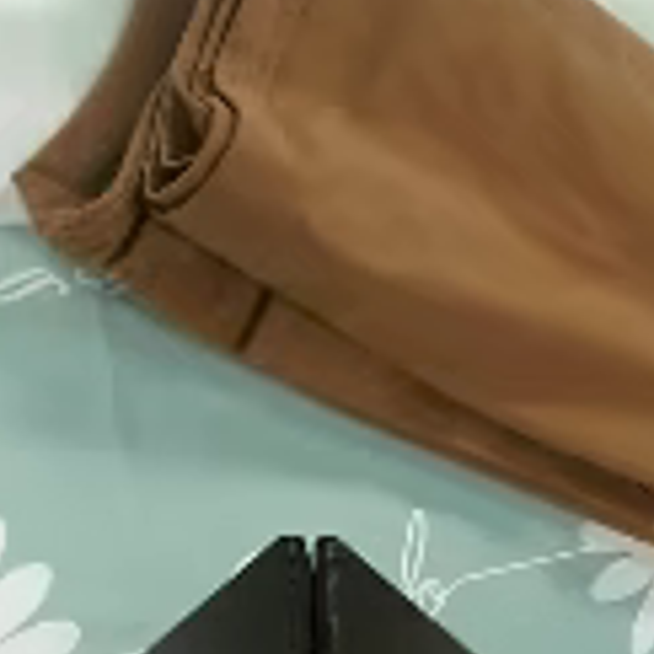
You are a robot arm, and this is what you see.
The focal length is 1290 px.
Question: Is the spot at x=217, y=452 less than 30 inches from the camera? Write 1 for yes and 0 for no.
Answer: 1

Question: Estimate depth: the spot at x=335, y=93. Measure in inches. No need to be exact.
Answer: Roughly 16 inches.

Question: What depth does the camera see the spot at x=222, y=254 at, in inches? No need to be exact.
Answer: Roughly 15 inches.

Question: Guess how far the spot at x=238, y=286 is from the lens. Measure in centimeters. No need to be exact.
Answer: Close to 40 centimeters.

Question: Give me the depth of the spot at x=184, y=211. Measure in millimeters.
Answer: It's 366 millimeters away.

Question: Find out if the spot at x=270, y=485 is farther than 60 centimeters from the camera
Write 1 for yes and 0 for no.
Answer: 0

